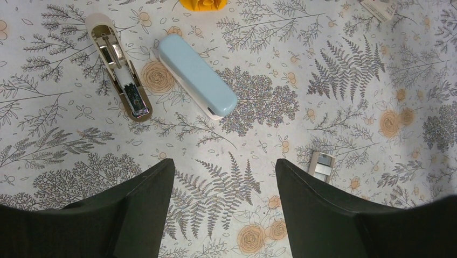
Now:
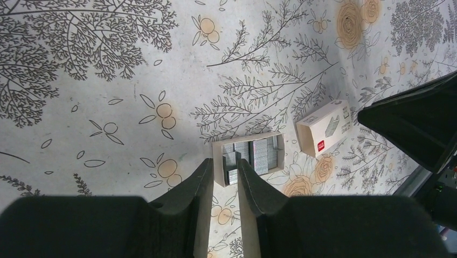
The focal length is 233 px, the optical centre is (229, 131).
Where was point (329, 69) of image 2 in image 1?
[372, 145]
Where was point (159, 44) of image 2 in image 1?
[290, 116]
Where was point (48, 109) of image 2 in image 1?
[248, 132]
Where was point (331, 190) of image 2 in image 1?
hidden
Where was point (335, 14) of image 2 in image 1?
[380, 116]
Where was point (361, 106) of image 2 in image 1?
[395, 174]
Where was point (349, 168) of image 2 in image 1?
hidden
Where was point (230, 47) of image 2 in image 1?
[319, 123]
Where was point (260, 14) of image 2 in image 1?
[335, 111]
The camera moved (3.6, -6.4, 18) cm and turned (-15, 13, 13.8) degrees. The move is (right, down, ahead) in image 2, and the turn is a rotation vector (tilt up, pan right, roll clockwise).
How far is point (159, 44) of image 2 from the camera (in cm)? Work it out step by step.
Same point in image 1: (290, 116)
Lens distortion: small
Without the rotation = (290, 116) rotated by (15, -13, -13.8) degrees = (225, 46)
Shift in x = 225 − 159 = 66 px
Pixels from centre = 225 − 229 = -4 px
Depth = (focal length × move right − pixels from centre × move ahead) / shift = (233 × 3.6 − (-4) × 18) / 66 = (838.8 − (-72)) / 66 = 910.8 / 66 = 13.8 cm
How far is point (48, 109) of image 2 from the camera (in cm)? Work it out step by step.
Same point in image 1: (248, 132)
Lens distortion: small
Without the rotation = (248, 132) rotated by (15, -13, -13.8) degrees = (187, 71)
Shift in x = 187 − 48 = 139 px
Pixels from centre = 187 − 229 = -42 px
Depth = (focal length × move right − pixels from centre × move ahead) / shift = (233 × 3.6 − (-42) × 18) / 139 = (838.8 − (-756)) / 139 = 1594.8 / 139 = 11.5 cm
